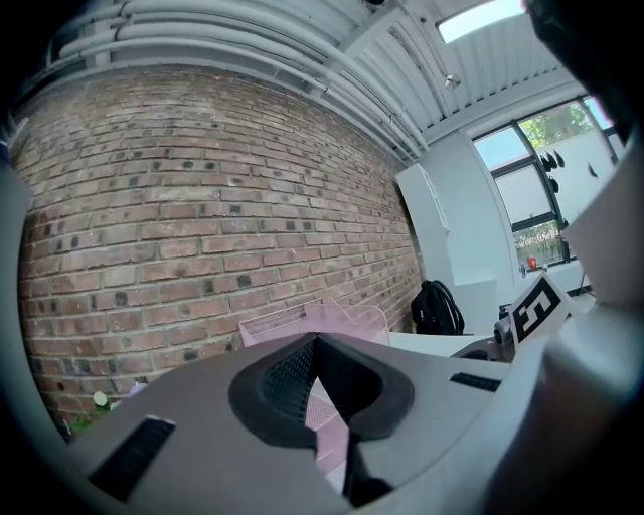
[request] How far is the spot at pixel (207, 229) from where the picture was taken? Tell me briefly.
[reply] Estimated at 39.2 cm.
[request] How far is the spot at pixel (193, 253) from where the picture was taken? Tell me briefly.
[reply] Estimated at 35.7 cm.
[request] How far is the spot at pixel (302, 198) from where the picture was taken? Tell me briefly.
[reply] Estimated at 63.4 cm.
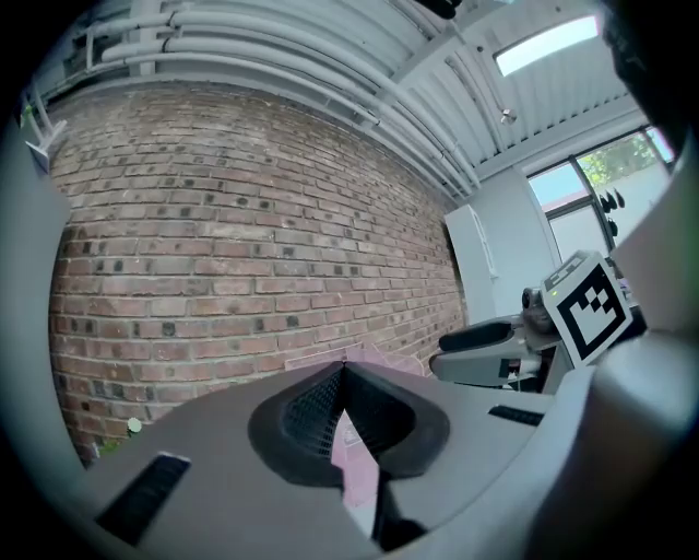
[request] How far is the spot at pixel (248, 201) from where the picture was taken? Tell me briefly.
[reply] Estimated at 49.7 cm.
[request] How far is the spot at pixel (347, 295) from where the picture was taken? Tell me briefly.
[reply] Estimated at 65.0 cm.
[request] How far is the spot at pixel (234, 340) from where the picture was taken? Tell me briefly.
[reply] Estimated at 39.6 cm.
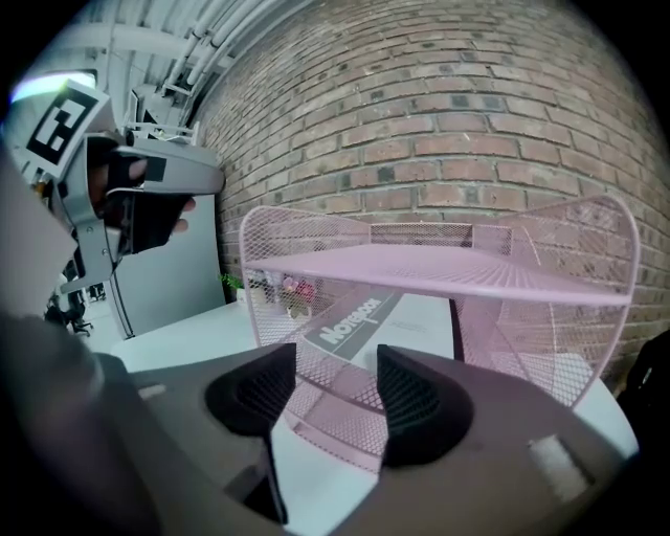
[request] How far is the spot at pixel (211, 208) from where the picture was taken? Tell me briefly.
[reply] Estimated at 64.8 cm.
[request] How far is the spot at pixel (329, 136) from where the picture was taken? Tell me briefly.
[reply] Estimated at 37.2 cm.
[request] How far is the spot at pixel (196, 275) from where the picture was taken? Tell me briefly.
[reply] Estimated at 61.2 cm.
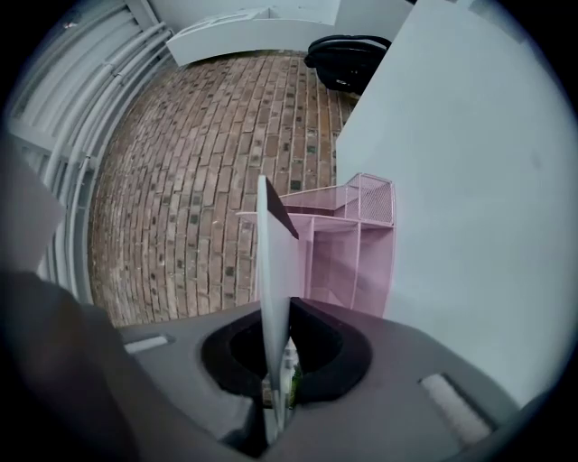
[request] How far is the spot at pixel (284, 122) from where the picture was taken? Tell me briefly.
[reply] Estimated at 54.1 cm.
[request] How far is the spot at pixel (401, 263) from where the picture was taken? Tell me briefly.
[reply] Estimated at 19.0 cm.
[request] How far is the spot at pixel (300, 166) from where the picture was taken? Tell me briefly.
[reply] Estimated at 53.4 cm.
